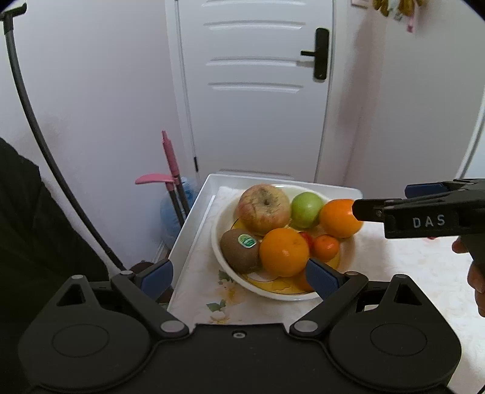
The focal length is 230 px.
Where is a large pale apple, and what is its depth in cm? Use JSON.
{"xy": [263, 208], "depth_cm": 28.1}
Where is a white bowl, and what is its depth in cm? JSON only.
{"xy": [216, 239], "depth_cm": 28.0}
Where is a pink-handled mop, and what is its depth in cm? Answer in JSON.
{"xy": [170, 158], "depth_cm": 47.9}
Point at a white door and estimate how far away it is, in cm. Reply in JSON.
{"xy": [258, 91], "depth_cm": 103.3}
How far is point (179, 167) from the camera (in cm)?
131.0
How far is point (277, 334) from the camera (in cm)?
5.8
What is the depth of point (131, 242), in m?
0.884
